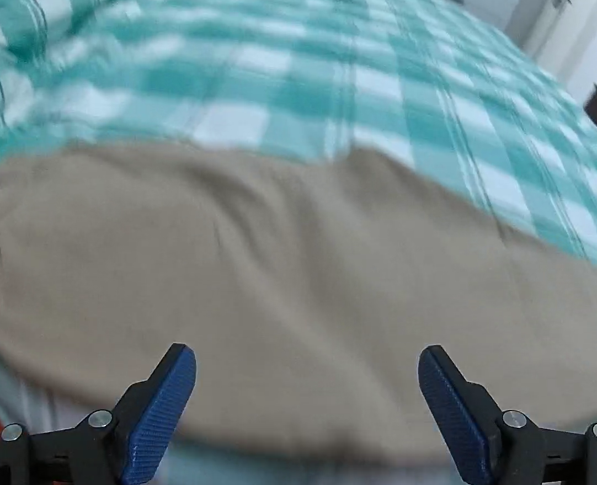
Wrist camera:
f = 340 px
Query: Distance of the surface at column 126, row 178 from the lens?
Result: It's roughly 24.3 cm from the lens.
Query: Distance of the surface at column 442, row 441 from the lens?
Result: It's roughly 16.0 cm from the lens.
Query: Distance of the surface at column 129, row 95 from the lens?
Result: It's roughly 35.7 cm from the lens.
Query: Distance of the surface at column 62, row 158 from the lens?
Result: It's roughly 24.1 cm from the lens.
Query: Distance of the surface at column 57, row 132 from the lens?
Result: It's roughly 29.6 cm from the lens.
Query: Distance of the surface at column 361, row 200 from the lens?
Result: It's roughly 30.1 cm from the lens.
